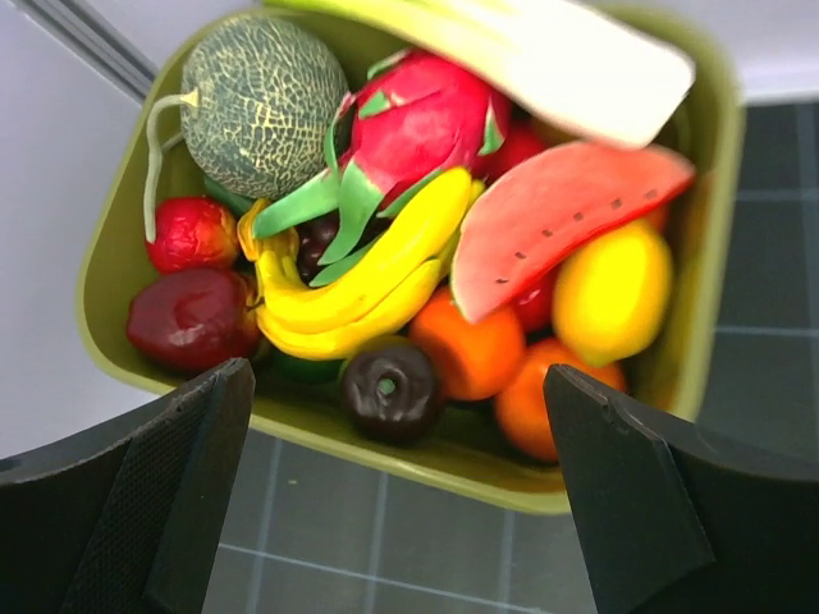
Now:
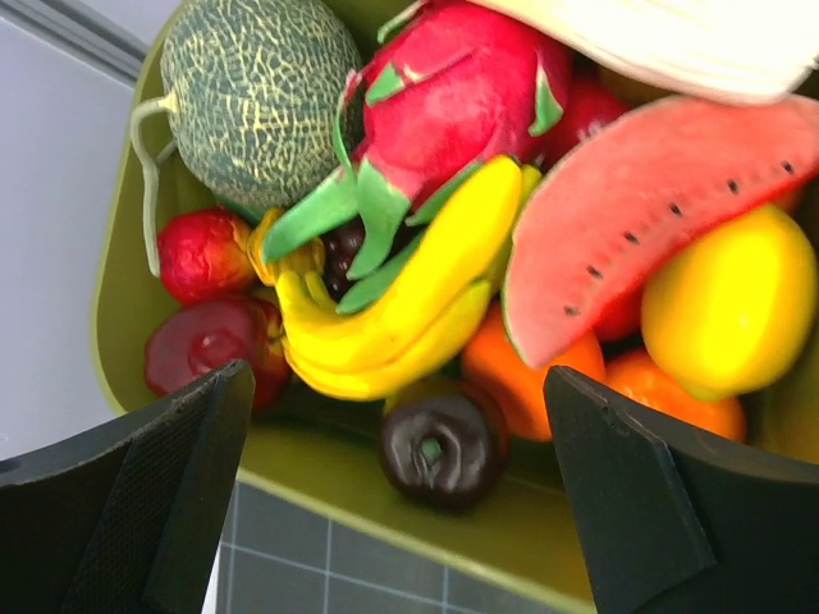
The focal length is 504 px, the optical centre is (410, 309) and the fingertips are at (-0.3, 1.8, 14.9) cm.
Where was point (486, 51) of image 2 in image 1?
[453, 91]
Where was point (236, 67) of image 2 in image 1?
[256, 77]
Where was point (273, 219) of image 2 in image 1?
[262, 206]
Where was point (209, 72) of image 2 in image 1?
[233, 77]
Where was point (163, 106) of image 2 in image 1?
[184, 101]
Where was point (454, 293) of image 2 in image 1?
[415, 265]
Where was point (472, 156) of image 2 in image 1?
[435, 166]
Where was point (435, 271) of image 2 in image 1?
[400, 247]
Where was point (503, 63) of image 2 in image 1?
[464, 101]
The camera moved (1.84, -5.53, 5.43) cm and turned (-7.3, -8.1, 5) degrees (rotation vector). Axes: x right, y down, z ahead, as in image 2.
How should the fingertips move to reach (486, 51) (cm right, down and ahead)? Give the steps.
Same point in image 1: (453, 91)
Lens distortion: small
Without the rotation = (453, 91) rotated by (7.3, 8.1, -5) degrees = (508, -2)
Disparity in y = -2 − 51 = -53 px
Pixels from centre = -2 − 309 = -311 px
Depth = (focal length × move down − pixels from centre × move ahead) / disparity = (504 × (-5.53) − (-311) × 5.43) / (-53) = (-2787.12 − (-1688.73)) / (-53) = -1098.39 / (-53) = 20.7 cm
Right of the camera = (x − centre x) × depth / focal length = (486 − 410) × 20.7 / 504 = 3.1 cm
Down from the camera = (y − centre y) × depth / focal length = (51 − 309) × 20.7 / 504 = -10.6 cm
Offset = (right, down, depth) − fingertips = (3.1, -10.6, 20.7) − (-0.3, 1.8, 14.9) = (3.4, -12.4, 5.8) cm
Between the fingers? no
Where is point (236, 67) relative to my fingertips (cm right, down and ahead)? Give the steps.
Same point in image 1: (256, 77)
Lens distortion: small
Without the rotation = (256, 77) rotated by (7.3, 8.1, -5) degrees = (301, 16)
Disparity in x = 301 − 236 = 65 px
Pixels from centre = 301 − 410 = -109 px
Depth = (focal length × move right − pixels from centre × move ahead) / disparity = (504 × 1.84 − (-109) × 5.43) / 65 = (927.36 − (-591.87)) / 65 = 1519.23 / 65 = 23.4 cm
Right of the camera ≈ -8.2 cm
Down from the camera ≈ -11.4 cm
Offset = (right, down, depth) − fingertips = (-8.2, -11.4, 23.4) − (-0.3, 1.8, 14.9) = (-7.9, -13.2, 8.5) cm
Between the fingers? no
